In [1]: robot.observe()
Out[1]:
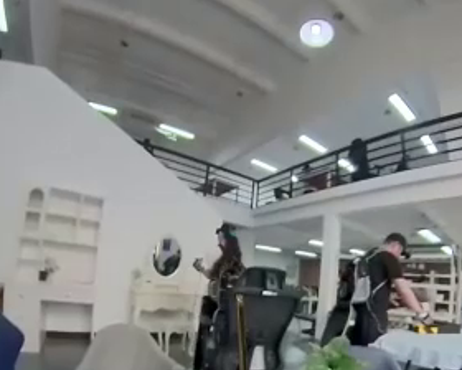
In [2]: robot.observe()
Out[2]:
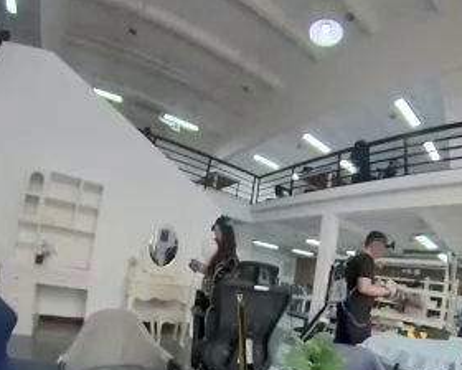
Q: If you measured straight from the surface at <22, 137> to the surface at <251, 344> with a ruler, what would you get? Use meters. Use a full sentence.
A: The surface at <251, 344> lies at a distance from the surface at <22, 137> of about 3.39 m.
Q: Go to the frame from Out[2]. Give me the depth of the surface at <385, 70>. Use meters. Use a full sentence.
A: Relative to the camera, the surface at <385, 70> sits at a depth of 4.49 m.
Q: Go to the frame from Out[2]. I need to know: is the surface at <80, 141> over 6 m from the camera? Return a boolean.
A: False
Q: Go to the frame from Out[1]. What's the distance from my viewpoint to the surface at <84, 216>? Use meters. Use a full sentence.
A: The surface at <84, 216> has a depth from the camera of 2.82 m.
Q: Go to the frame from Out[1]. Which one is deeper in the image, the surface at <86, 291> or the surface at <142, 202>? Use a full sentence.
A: Between the surface at <142, 202> and the surface at <86, 291>, the one lying at greater depth is the surface at <142, 202>.
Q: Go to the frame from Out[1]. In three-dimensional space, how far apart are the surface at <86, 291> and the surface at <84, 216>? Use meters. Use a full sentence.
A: The distance separating the surface at <86, 291> and the surface at <84, 216> is roughly 0.92 m.
